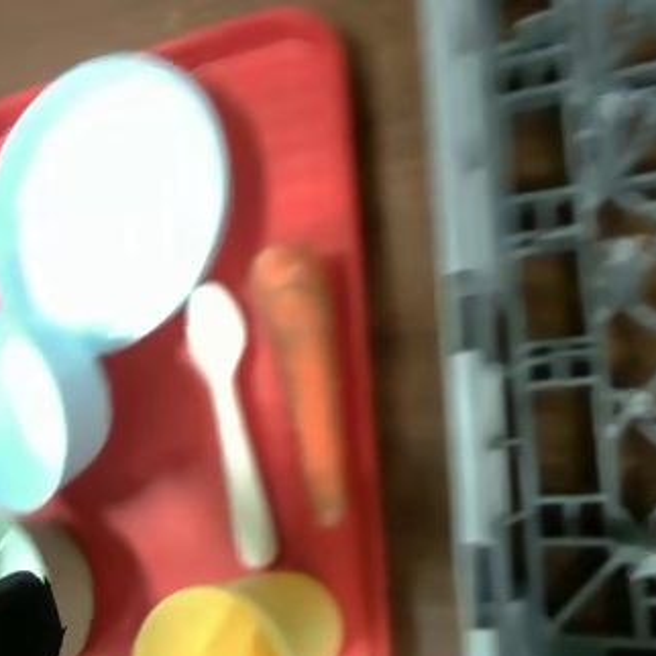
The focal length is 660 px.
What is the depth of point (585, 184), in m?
0.302
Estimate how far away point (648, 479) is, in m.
0.292
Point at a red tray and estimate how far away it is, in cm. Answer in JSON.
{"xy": [145, 516], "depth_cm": 38.9}
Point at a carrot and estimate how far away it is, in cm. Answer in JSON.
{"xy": [290, 284], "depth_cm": 33.0}
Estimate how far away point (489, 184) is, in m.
0.284
